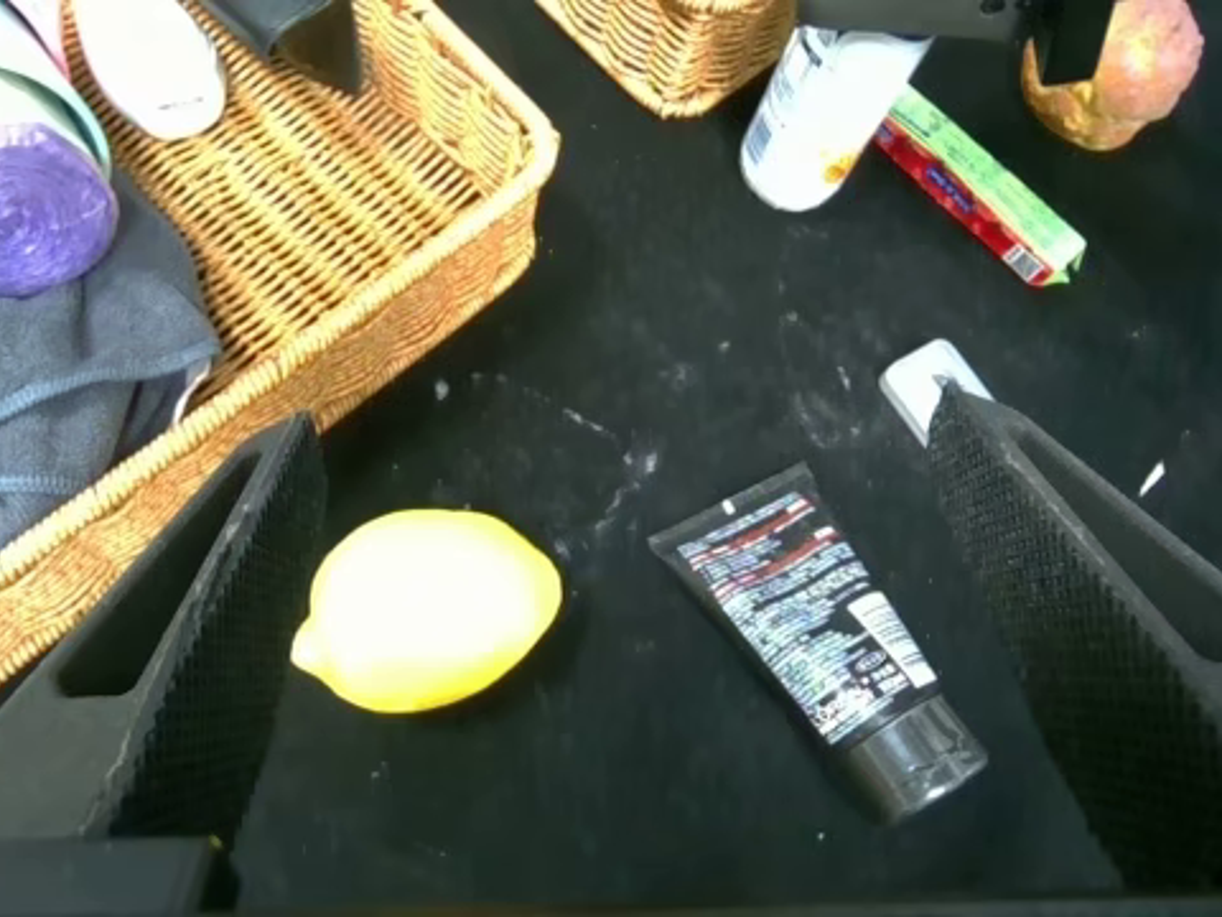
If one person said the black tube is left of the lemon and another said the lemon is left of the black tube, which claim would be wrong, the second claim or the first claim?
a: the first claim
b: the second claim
a

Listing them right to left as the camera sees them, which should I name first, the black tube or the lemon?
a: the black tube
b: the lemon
a

